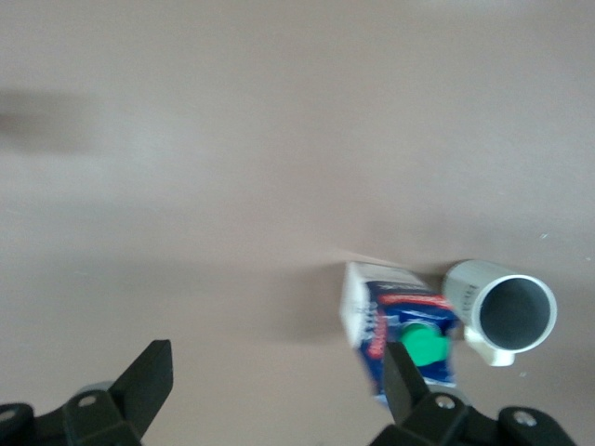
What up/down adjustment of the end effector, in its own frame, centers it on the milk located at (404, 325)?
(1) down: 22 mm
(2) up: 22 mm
(1) down: 22 mm

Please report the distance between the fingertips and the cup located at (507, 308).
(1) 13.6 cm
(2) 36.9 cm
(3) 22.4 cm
(2) 36.9 cm

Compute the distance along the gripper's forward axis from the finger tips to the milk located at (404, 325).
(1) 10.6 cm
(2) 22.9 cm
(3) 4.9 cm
(1) 10.6 cm

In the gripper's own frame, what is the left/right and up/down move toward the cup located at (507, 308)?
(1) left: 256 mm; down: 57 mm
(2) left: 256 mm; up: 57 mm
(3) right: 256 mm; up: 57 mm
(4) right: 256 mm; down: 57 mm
(4) right: 256 mm; down: 57 mm

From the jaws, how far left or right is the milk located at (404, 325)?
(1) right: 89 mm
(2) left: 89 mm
(1) right: 89 mm

